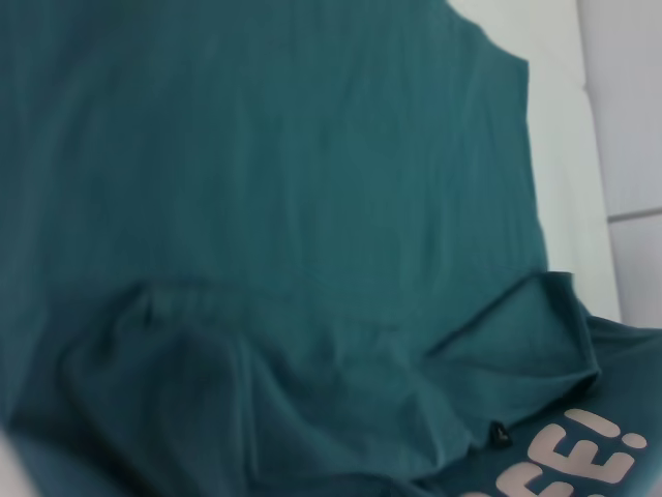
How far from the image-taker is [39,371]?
201 mm

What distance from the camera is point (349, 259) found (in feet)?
1.142

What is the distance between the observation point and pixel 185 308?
0.249m

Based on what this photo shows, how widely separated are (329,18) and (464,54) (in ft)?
0.649

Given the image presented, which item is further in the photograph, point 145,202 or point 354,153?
point 354,153

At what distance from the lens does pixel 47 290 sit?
20.6 cm

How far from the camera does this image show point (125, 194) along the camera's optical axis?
23.7cm

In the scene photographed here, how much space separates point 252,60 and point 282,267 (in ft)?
0.333

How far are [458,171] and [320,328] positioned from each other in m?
0.222

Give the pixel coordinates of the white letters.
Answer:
[579,456]

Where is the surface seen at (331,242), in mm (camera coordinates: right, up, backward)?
(4, 5, -337)

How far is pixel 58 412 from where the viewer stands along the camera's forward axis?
0.204m

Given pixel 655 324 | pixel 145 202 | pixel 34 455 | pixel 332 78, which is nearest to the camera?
pixel 34 455

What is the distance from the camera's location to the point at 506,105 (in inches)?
22.80

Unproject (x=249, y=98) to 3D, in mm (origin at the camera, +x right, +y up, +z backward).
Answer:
(-35, 73, -301)

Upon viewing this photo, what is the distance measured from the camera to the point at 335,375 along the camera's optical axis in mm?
315

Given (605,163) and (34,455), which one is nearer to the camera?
(34,455)

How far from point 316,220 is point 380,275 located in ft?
0.211
